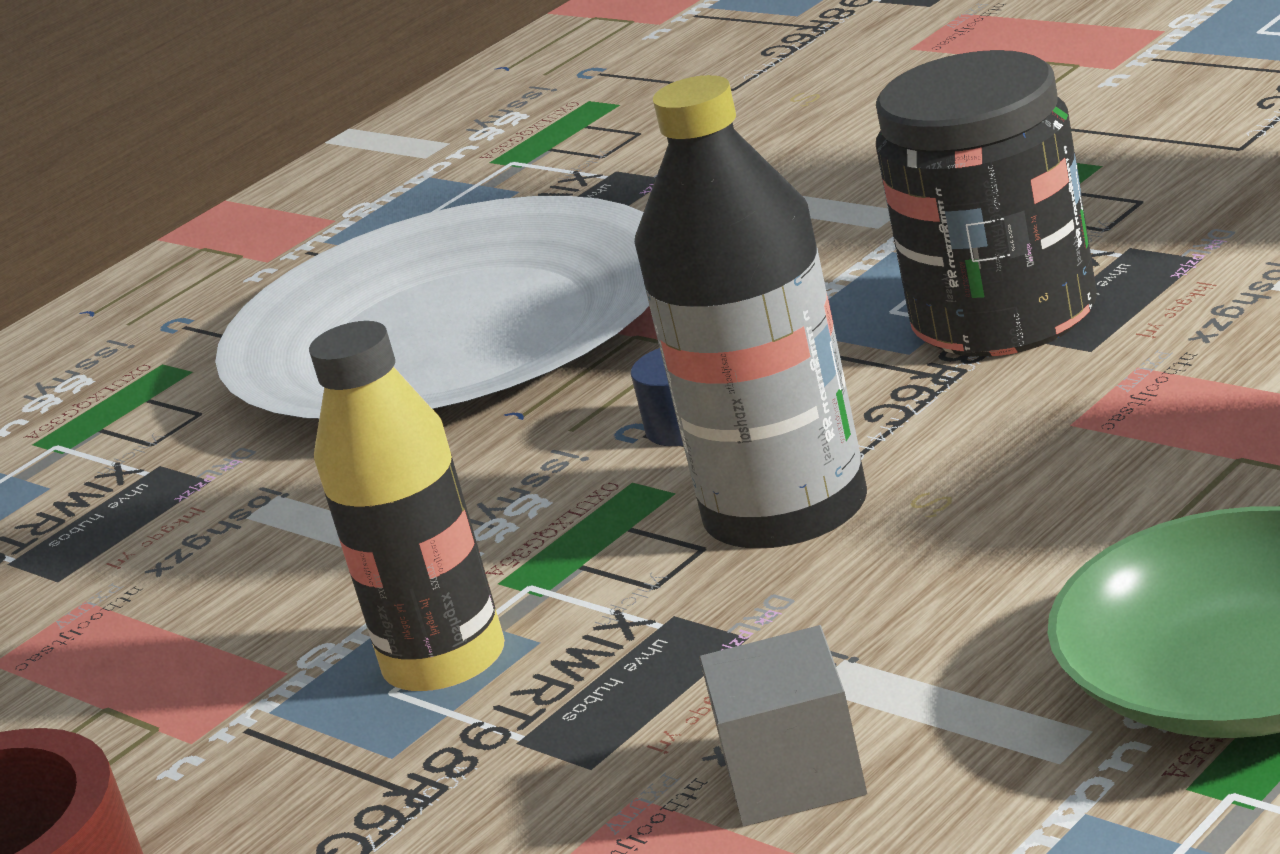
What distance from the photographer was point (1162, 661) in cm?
97.2

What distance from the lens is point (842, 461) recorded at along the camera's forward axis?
3.620ft

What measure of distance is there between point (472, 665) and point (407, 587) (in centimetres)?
4.5

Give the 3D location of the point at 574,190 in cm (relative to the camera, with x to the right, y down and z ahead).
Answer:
(-3.5, -12.7, 148.0)

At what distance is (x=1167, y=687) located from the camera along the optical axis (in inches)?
37.70

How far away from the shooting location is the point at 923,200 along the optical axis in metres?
1.177

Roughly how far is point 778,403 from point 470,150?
0.533m

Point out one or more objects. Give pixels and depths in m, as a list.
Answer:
- block (783, 725): 0.931 m
- bottle (400, 516): 1.033 m

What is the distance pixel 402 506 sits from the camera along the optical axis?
1031 millimetres

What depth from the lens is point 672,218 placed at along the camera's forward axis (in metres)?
1.054

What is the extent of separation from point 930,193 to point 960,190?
1.4 cm

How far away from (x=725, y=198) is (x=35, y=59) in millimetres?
3161

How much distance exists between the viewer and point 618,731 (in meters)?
1.016

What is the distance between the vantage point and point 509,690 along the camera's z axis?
1057mm

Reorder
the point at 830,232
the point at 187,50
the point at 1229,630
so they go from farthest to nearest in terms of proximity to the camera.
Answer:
the point at 187,50 > the point at 830,232 > the point at 1229,630

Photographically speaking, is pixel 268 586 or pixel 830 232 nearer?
pixel 268 586

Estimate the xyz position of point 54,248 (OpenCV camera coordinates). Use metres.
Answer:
(-0.714, -0.218, 3.349)
